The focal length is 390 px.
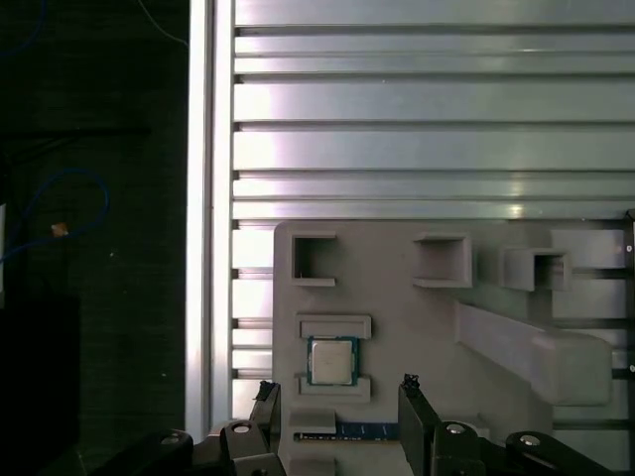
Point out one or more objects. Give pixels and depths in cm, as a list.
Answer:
- cpu (332, 360): 29.1 cm
- grey holder (397, 268): 30.6 cm
- bench (427, 129): 31.7 cm

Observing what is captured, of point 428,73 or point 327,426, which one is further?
point 428,73

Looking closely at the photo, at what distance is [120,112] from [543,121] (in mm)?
1211

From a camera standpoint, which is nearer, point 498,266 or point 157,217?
point 498,266

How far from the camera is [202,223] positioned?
31.6cm

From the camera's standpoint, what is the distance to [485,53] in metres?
0.318

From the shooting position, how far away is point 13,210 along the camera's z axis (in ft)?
3.857

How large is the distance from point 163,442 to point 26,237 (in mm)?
1371

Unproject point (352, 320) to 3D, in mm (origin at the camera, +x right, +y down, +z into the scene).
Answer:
(26, 59, 295)

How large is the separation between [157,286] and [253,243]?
0.958 metres

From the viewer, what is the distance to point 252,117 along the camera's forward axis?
0.319 meters

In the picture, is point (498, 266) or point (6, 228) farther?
point (6, 228)

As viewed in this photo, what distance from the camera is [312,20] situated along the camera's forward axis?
320mm

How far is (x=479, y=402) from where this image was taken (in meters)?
0.302

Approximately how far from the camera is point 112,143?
3.889ft

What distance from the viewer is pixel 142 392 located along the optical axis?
3.780 ft

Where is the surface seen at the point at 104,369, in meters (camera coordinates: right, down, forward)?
(-0.635, 0.377, 1.158)

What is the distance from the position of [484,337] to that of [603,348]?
9.0cm
